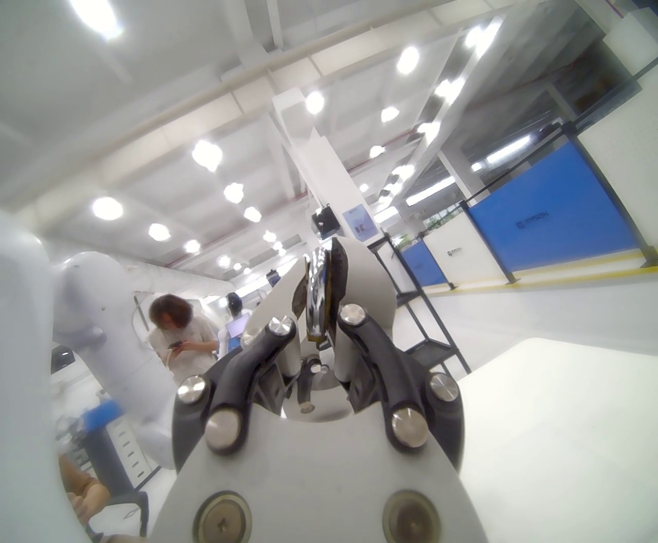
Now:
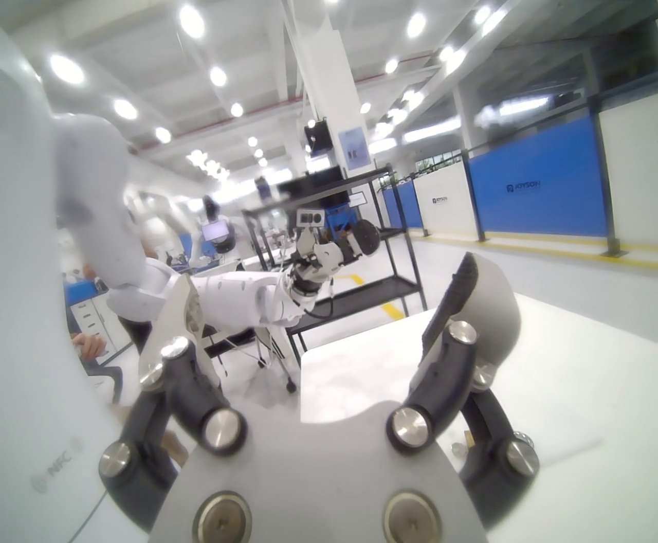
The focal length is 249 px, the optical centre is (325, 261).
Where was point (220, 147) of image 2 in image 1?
[243, 247]
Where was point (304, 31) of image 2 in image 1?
[297, 143]
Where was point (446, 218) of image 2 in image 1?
[467, 267]
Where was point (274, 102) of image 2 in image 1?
[284, 201]
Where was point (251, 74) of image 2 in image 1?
[261, 183]
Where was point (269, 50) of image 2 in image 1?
[272, 162]
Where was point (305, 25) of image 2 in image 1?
[297, 138]
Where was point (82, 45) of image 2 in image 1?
[119, 187]
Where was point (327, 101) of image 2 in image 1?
[327, 191]
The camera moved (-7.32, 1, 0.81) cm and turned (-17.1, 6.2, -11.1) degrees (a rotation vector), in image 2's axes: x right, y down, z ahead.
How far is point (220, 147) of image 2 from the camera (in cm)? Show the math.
Same point in image 1: (243, 247)
Lens distortion: small
Corrected for the turn = (243, 247) rotated by (17.1, -6.2, 11.1) degrees = (217, 146)
Shift in x = 217 - 220 = -3 px, too small to triangulate
Estimated depth ≈ 630.8 cm
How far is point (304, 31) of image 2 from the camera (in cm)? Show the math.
Same point in image 1: (297, 143)
Lens distortion: too large to triangulate
Estimated depth ≈ 334.2 cm
